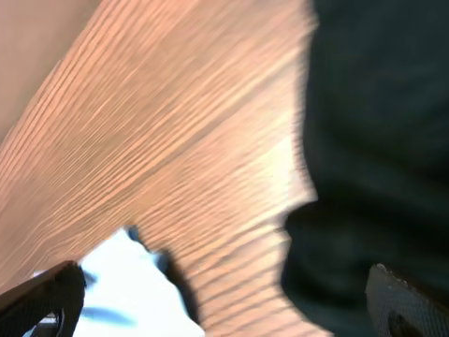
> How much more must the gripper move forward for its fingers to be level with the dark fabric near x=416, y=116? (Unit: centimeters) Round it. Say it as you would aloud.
Eight centimetres.
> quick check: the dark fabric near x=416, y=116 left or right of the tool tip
Right.
